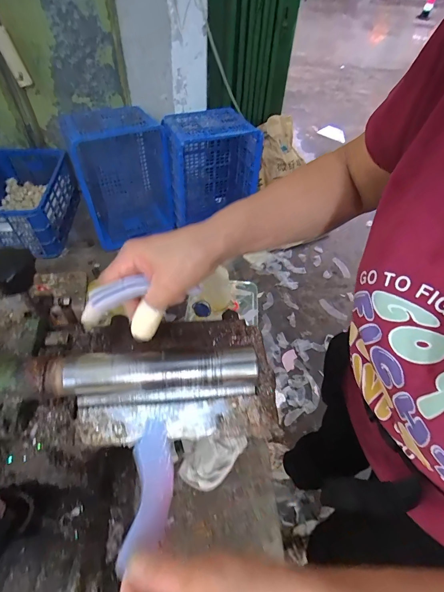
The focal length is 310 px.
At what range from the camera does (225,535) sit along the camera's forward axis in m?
0.398

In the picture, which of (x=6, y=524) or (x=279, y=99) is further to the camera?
(x=279, y=99)

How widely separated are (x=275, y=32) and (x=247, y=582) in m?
1.869

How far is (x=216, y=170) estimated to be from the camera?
1788mm

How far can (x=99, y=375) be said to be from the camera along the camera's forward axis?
0.264m

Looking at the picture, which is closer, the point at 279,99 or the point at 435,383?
the point at 435,383

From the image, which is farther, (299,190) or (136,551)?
(299,190)

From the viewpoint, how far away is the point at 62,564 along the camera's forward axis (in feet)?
0.849

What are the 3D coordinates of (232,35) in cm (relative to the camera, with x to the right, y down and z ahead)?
(4.7, -119.4, 141.8)

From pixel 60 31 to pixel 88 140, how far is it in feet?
1.766

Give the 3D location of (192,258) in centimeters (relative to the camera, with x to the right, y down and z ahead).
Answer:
(-2.6, -3.3, 27.0)

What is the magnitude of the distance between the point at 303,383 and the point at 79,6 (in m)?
1.749

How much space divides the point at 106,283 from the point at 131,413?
0.121 m

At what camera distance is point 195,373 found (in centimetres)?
27.0

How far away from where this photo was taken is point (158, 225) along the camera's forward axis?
174.9cm

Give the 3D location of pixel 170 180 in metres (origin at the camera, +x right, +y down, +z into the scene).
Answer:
(-0.256, -0.574, 1.541)

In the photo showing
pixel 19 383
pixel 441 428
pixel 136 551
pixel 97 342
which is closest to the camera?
pixel 441 428

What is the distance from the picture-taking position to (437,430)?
0.182 meters

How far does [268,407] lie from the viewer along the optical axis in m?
0.288

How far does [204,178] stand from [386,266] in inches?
67.95

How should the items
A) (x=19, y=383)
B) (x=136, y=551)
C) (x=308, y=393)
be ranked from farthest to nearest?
(x=308, y=393), (x=19, y=383), (x=136, y=551)

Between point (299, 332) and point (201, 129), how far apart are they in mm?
1056

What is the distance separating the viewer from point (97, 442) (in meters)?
0.271
